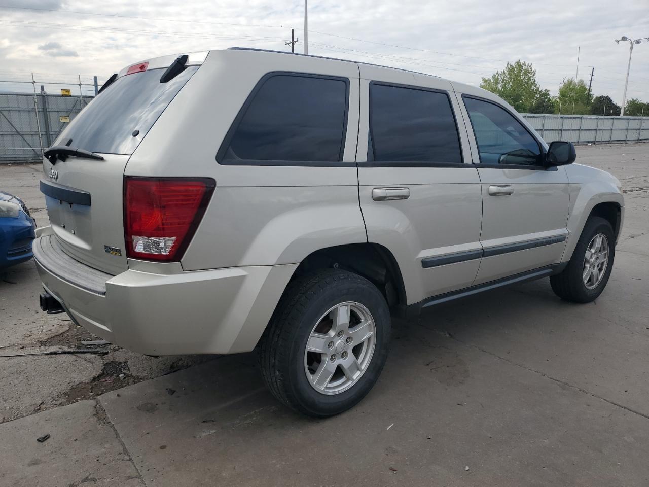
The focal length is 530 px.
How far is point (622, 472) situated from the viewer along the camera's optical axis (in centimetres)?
250

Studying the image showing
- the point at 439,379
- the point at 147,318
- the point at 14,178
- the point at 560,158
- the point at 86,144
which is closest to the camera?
the point at 147,318

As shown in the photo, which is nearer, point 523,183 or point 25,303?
point 523,183

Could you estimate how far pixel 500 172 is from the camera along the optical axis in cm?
370

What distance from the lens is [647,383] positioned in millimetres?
3363

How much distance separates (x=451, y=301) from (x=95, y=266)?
2220mm

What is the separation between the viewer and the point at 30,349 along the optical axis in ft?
12.1

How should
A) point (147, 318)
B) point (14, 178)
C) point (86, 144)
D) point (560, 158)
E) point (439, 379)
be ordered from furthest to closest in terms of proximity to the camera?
point (14, 178), point (560, 158), point (439, 379), point (86, 144), point (147, 318)

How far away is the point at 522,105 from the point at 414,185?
7482cm

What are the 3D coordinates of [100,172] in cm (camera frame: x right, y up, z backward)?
(-105, 33, -247)

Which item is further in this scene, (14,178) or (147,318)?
(14,178)

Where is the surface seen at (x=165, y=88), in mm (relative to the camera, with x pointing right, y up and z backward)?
(-780, 760, -2586)

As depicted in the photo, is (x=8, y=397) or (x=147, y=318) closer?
(x=147, y=318)

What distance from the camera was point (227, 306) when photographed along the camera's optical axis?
2441 mm

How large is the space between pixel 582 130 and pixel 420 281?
39.2 m

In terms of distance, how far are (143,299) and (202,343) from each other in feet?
1.18

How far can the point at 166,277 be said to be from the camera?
2.31m

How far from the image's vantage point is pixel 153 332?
2.37m

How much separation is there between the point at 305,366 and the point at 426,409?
80cm

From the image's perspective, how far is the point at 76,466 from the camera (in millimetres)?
2469

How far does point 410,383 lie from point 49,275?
220 centimetres

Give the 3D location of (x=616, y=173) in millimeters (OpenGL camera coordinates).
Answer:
(9489, 2267, -17188)

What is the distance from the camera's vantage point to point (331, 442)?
107 inches
